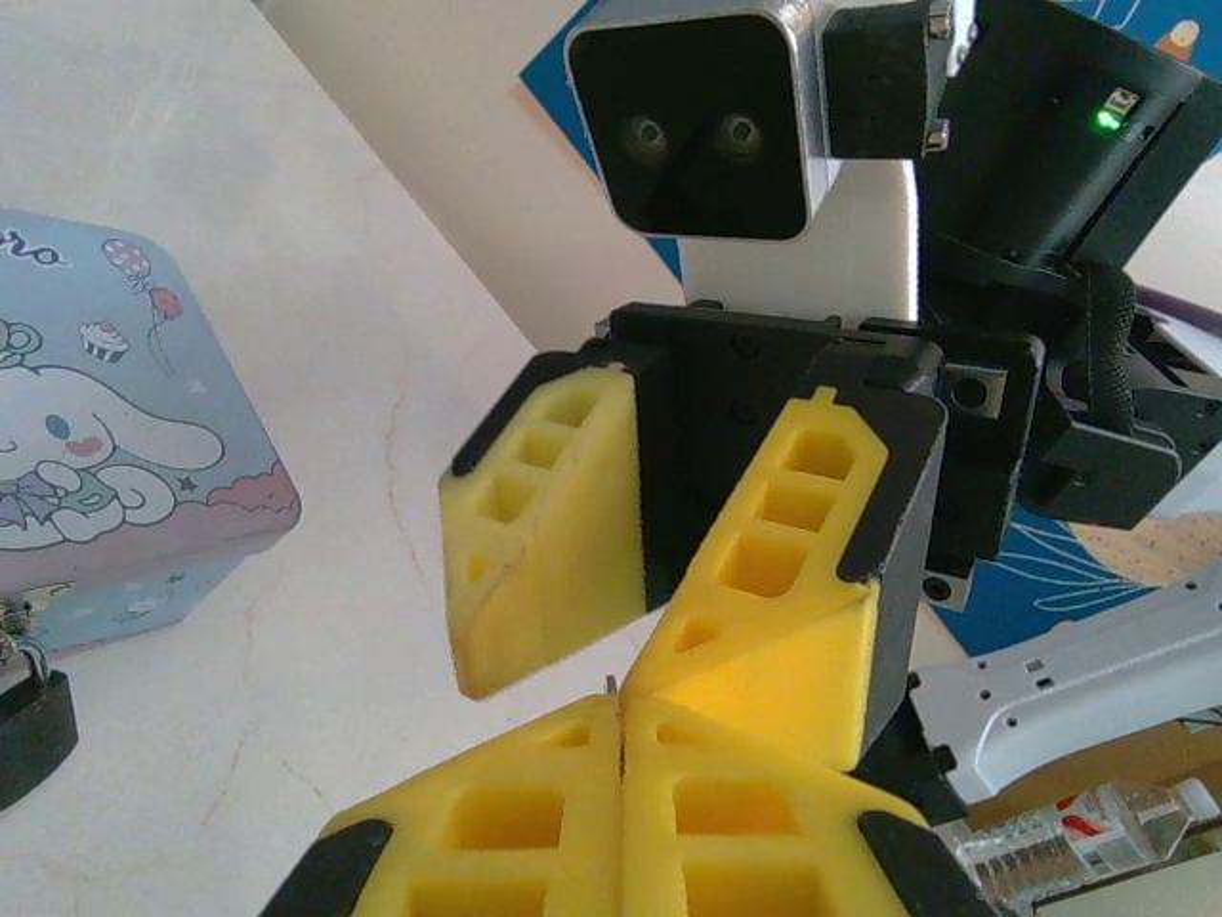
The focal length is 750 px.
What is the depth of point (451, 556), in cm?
12.2
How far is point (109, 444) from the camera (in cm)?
22.0
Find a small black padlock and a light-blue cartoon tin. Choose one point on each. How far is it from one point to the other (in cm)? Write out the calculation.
Small black padlock: at (41, 736), depth: about 21.2 cm
Light-blue cartoon tin: at (146, 478), depth: about 22.2 cm
Offset in the image plane: about 7.7 cm
Depth offset = 22.2 - 21.2 = 1.0 cm
Straight-line distance = sqrt(offset in the image plane^2 + depth offset^2) = sqrt(7.7^2 + 1.0^2) = 7.8 cm
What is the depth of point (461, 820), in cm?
6.8
